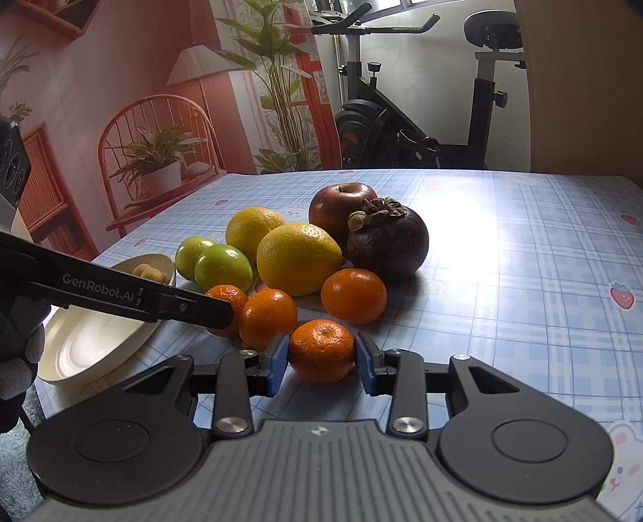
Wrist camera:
Tell me how much more distant pixel [415, 182] is than pixel [351, 374]. [cm] A rough figure will do. -> 23
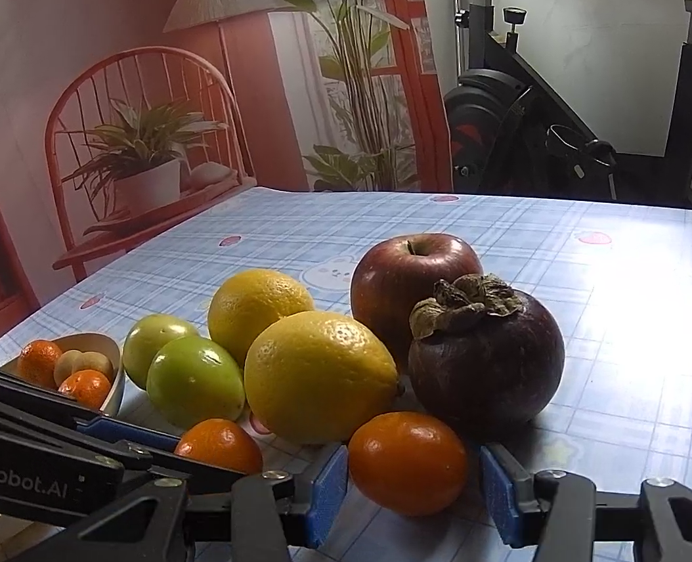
Tell me how much more distant pixel [497, 2] is than pixel [79, 239]. [cm] A rough figure will do. -> 39
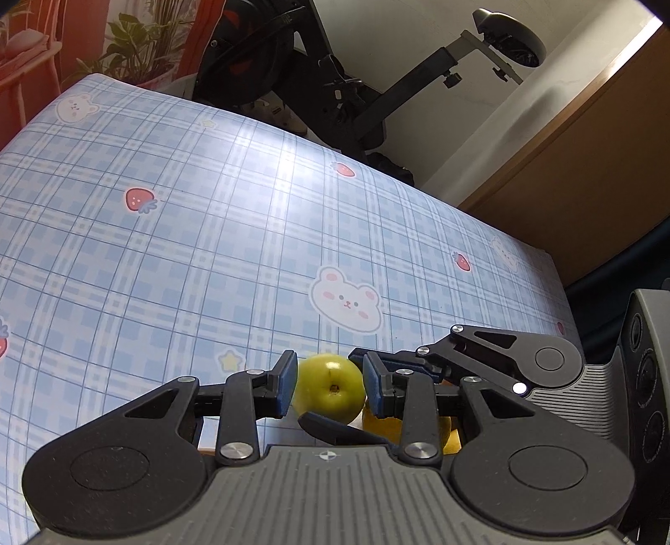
Tell me how much more distant pixel [574, 236] is than pixel [167, 322]. [cm] A rough figure will do. -> 32
